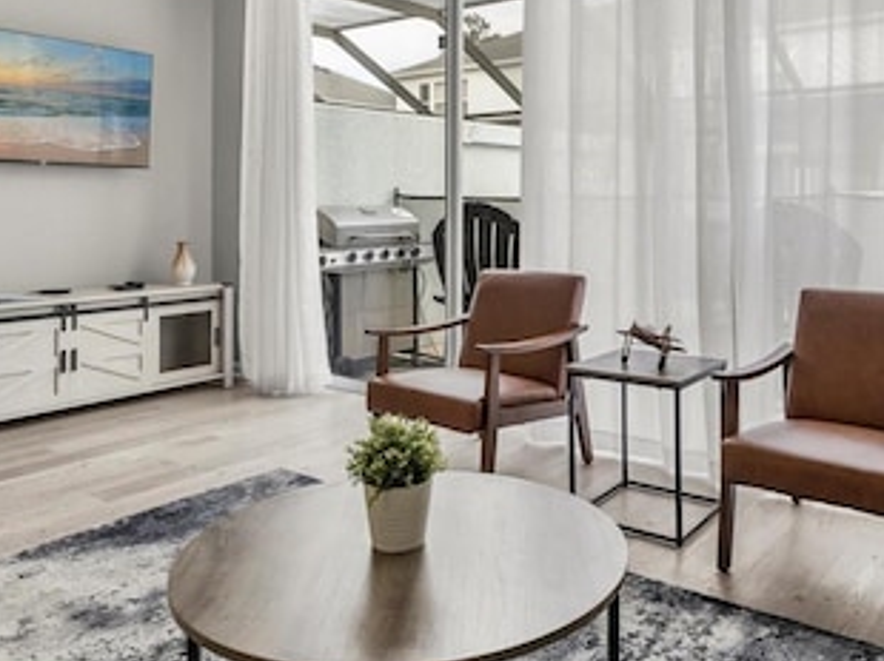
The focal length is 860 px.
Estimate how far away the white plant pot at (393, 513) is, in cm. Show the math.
Edges: (397, 487), (397, 555)
Actual span: about 12.5 cm
Apparent span = 555 - 487 = 68 px
Distance from the camera = focal length * actual span / apparent span = 860 * 12.5 / 68 = 158.1 cm
